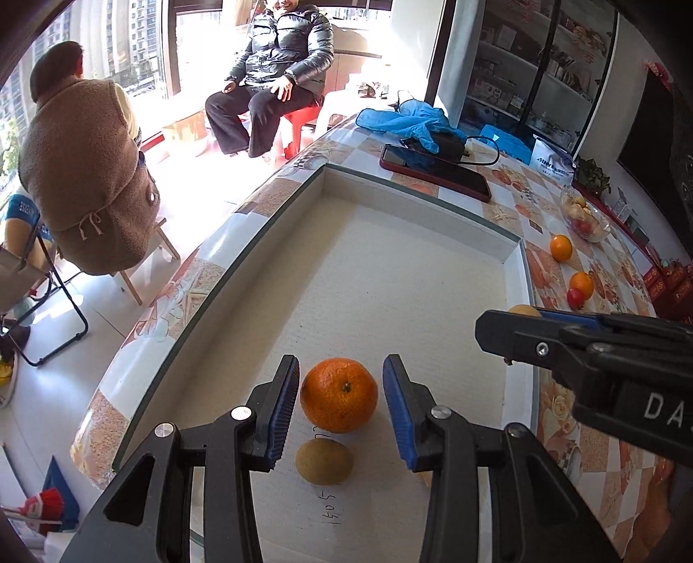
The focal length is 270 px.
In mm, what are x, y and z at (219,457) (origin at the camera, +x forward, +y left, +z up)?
(59, 34, -45)

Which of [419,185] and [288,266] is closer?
[288,266]

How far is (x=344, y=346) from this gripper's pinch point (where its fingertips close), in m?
0.04

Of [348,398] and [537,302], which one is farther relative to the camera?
[537,302]

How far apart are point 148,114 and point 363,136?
5.894 feet

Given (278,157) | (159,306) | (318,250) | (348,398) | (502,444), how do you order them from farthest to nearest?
(278,157), (318,250), (159,306), (348,398), (502,444)

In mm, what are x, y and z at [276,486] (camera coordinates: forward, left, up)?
(113, 34, -103)

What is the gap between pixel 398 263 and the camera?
0.708 ft

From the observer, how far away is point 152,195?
2.009 ft

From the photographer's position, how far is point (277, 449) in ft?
0.24

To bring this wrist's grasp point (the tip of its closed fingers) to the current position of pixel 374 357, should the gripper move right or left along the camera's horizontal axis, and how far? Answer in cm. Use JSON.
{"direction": "right", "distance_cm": 2.2}

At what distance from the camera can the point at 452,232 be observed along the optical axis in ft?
0.78

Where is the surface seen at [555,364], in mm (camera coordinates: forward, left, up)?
(64, -71, -23)

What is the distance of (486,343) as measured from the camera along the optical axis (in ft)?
0.34

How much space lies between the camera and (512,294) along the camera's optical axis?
7.93 inches

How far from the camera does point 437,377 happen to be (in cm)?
16.2

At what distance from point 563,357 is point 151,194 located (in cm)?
89.6

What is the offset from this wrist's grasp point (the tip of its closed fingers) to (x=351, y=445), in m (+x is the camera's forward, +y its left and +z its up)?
(0.001, -0.007, -0.049)

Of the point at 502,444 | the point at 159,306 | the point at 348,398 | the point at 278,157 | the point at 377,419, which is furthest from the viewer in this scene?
the point at 278,157

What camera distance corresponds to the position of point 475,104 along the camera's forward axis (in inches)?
49.66

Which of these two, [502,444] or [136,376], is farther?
[136,376]

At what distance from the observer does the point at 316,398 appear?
11.6cm

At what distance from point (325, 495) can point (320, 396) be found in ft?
0.20

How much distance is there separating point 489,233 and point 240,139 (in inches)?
54.43

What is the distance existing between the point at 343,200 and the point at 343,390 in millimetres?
196

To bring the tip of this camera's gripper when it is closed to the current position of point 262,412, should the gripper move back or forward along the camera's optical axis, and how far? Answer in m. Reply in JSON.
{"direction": "back", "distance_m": 0.050}

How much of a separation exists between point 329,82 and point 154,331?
1.65 m
